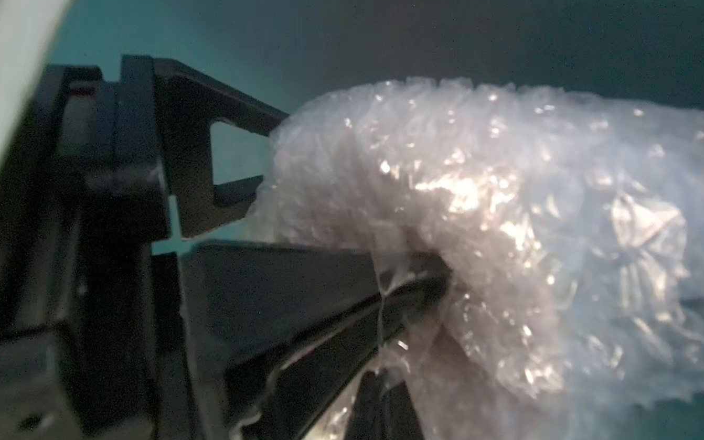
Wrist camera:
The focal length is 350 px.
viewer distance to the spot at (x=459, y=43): 16.3 centimetres
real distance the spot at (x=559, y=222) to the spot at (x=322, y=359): 6.4 centimetres
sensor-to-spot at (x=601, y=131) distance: 6.8 centimetres
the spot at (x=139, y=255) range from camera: 8.8 centimetres
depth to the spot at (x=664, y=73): 12.4 centimetres
